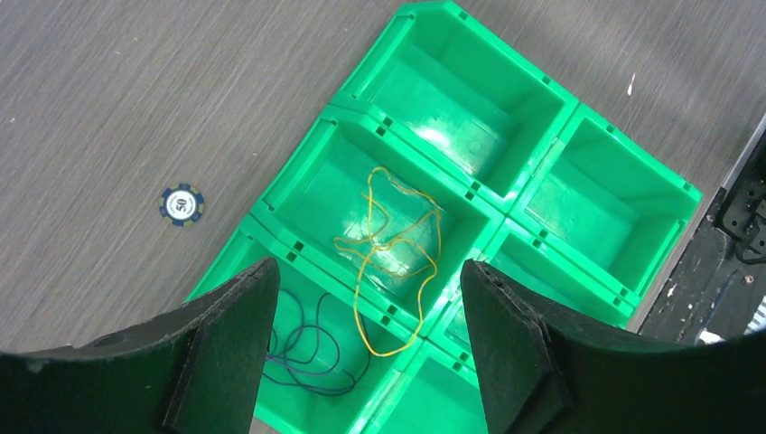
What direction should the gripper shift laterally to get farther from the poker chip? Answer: right
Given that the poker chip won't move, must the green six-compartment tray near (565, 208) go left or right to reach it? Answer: left
